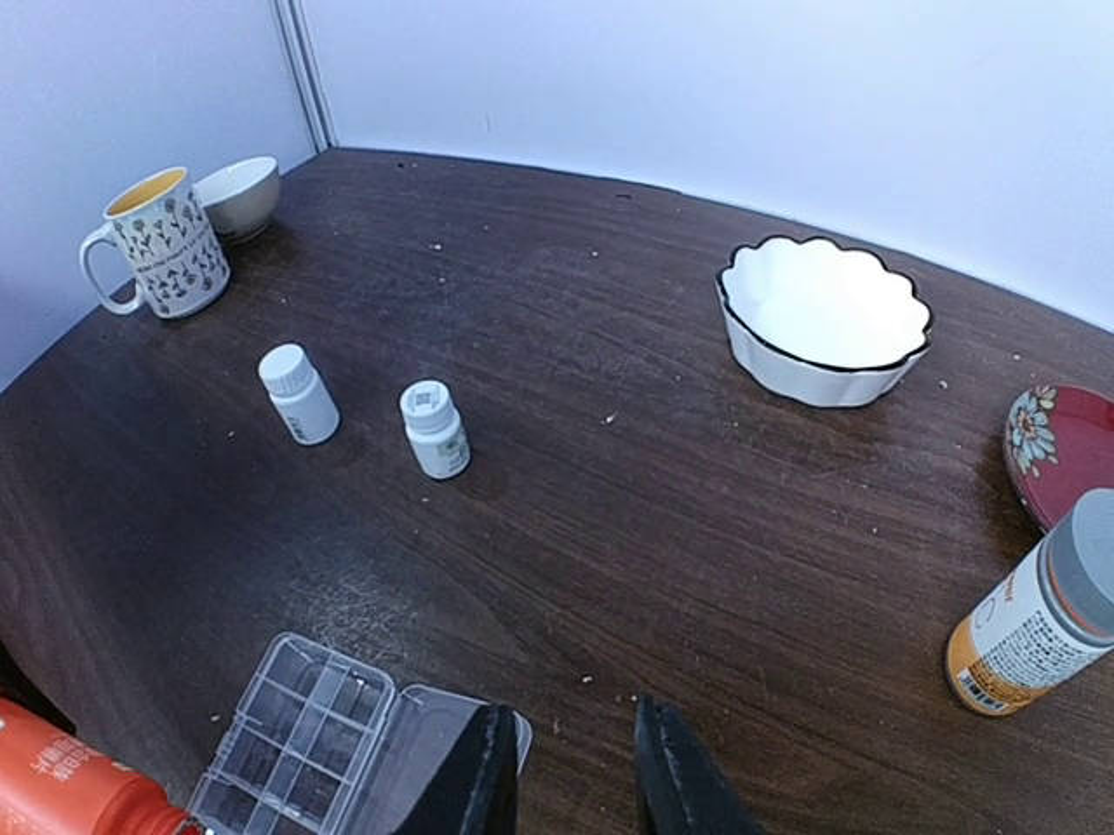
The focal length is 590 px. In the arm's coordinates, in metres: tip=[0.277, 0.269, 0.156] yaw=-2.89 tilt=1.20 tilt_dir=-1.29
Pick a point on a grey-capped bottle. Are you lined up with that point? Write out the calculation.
Grey-capped bottle: pixel (1041, 618)
Spot straight below the gripper: (605, 814)
Gap right in the picture ≈ 0.160 m
Gap up in the picture ≈ 0.029 m
Picture right, in the arm's axes = (cos(yaw), sin(yaw)) = (cos(-2.89), sin(-2.89)) = (-0.969, -0.249)
Picture up, in the arm's axes = (-sin(yaw), cos(yaw)) = (0.249, -0.969)
Move = gap right · picture right + gap up · picture up = 0.160 · (-0.969, -0.249) + 0.029 · (0.249, -0.969) = (-0.148, -0.068) m
Target = tip + move = (0.277, 0.269) + (-0.148, -0.068) = (0.129, 0.201) m
Length of the move = √((-0.148)² + (-0.068)²) = 0.163 m
Lined up (within 0.02 m)? 0.163 ≥ 0.02, so no
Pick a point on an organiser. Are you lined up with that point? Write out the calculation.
Organiser: pixel (296, 740)
Spot straight below the gripper: (605, 814)
Gap right in the picture ≈ -0.135 m
Gap up in the picture ≈ 0.025 m
Picture right, in the arm's axes = (cos(yaw), sin(yaw)) = (cos(-2.89), sin(-2.89)) = (-0.969, -0.249)
Picture up, in the arm's axes = (-sin(yaw), cos(yaw)) = (0.249, -0.969)
Move = gap right · picture right + gap up · picture up = -0.135 · (-0.969, -0.249) + 0.025 · (0.249, -0.969) = (0.137, 0.009) m
Target = tip + move = (0.277, 0.269) + (0.137, 0.009) = (0.414, 0.278) m
Length of the move = √(0.137² + 0.009²) = 0.137 m
Lined up (within 0.02 m)? 0.137 ≥ 0.02, so no
